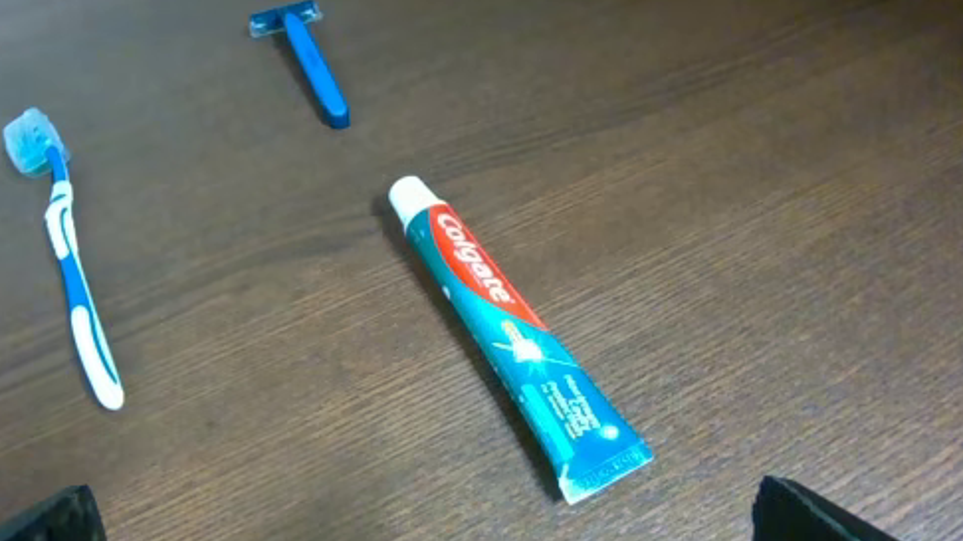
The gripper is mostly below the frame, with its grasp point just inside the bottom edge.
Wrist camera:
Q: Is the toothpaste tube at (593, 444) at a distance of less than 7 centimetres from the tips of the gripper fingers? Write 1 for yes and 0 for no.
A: 0
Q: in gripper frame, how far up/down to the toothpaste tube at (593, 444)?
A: down by 6.3 centimetres
